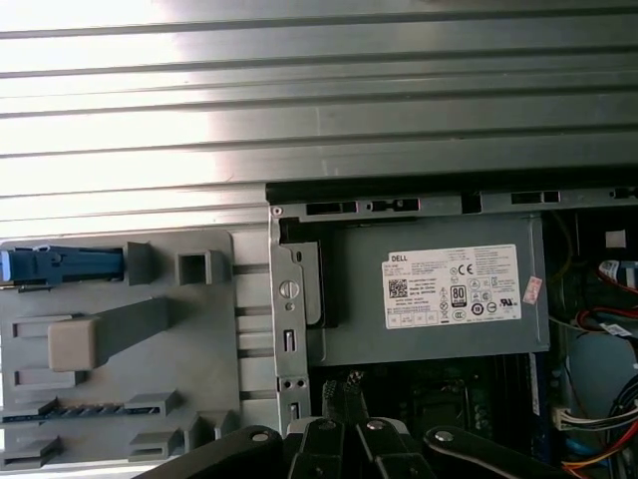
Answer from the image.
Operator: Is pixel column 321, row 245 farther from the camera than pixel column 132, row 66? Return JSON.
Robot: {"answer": false}
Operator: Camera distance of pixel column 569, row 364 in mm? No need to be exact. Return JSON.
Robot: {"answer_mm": 366}
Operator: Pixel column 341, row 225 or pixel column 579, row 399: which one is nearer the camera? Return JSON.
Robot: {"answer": "pixel column 341, row 225"}
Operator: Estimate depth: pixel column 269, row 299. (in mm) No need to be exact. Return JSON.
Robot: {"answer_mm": 376}
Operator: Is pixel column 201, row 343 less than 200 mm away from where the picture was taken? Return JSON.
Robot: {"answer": false}
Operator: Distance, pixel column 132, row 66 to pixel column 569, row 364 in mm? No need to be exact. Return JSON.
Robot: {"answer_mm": 505}
